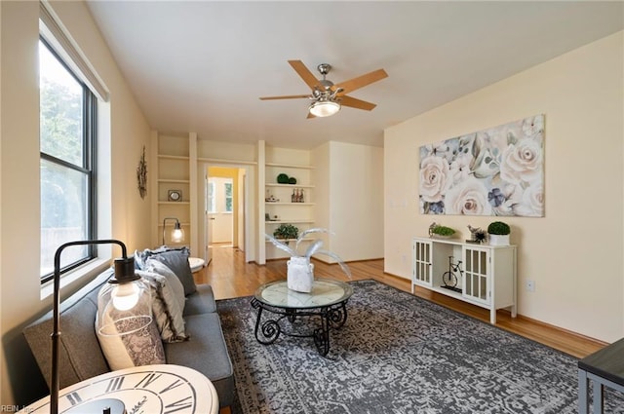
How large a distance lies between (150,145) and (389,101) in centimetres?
396

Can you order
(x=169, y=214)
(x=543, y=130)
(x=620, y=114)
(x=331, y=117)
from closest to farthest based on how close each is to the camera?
(x=620, y=114), (x=543, y=130), (x=331, y=117), (x=169, y=214)

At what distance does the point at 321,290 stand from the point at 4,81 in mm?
2273

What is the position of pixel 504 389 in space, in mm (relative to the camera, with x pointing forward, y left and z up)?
(1640, -1196, -1133)

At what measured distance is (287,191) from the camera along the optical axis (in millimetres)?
6105

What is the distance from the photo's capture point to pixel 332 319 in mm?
2531

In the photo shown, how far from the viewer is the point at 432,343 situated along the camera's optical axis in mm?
2197

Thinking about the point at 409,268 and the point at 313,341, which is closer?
the point at 313,341

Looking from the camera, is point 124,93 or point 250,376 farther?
point 124,93

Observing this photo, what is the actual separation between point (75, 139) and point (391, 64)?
2690 mm

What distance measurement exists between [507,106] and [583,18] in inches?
37.1

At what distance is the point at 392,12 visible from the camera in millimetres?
1844

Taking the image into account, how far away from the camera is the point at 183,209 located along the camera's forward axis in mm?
5277

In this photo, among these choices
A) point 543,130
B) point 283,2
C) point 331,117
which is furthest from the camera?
point 331,117

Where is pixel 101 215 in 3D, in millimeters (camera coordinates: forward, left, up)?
(2193, 1746, -73)

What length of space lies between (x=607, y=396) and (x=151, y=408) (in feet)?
8.00

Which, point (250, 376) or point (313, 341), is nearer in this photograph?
point (250, 376)

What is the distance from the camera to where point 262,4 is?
178 centimetres

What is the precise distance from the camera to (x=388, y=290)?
3.59m

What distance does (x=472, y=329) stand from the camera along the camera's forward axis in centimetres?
243

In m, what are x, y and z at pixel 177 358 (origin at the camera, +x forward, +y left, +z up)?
(1.31, 0.67, -0.76)

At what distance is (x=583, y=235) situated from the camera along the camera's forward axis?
232cm

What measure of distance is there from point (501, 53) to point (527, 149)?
986mm
